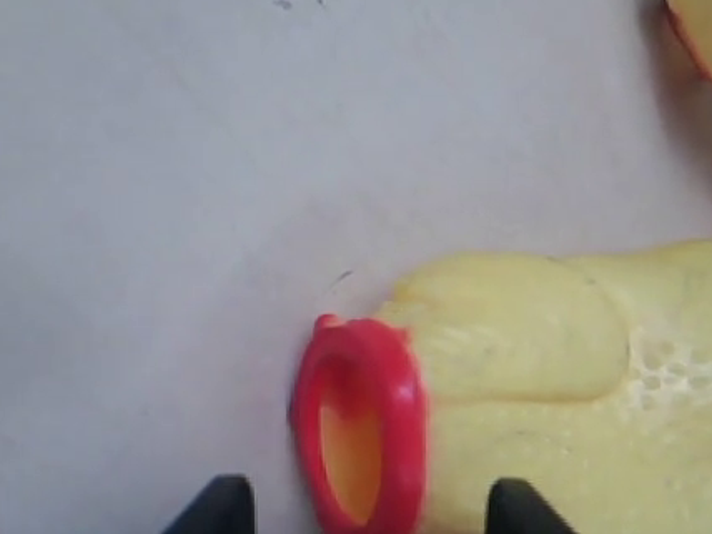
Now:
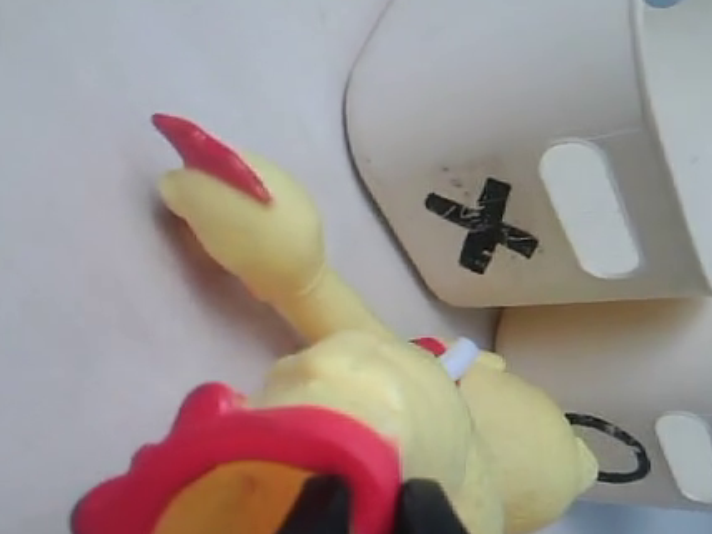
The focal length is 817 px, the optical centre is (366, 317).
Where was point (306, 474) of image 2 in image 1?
moved
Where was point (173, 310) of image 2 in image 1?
[634, 124]
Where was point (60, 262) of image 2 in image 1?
[543, 45]
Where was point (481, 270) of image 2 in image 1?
out of view
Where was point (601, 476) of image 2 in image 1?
out of view
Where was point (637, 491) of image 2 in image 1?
out of view
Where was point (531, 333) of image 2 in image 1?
out of view
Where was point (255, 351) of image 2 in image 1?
[700, 191]
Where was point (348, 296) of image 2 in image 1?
out of view
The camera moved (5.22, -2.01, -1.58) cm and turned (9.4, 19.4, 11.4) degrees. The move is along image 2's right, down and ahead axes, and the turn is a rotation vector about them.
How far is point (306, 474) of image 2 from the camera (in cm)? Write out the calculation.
Same point in image 1: it moved, so can't triangulate
Depth by eye ~ 11.5 cm
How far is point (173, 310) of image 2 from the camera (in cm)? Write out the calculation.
Same point in image 1: (634, 124)
Lens distortion: small
With the camera's turn undone = (634, 124) rotated by (-9.4, -19.4, -11.4) degrees = (319, 248)
Disparity in x = 319 - 173 = 146 px
Pixels from centre = 319 - 366 = -47 px
Depth = (focal length * move right - pixels from centre * move ahead) / disparity = (817 * 5.22 - (-47) * (-1.58)) / 146 = (4264.74 - 74.26) / 146 = 4190.48 / 146 = 28.7 cm
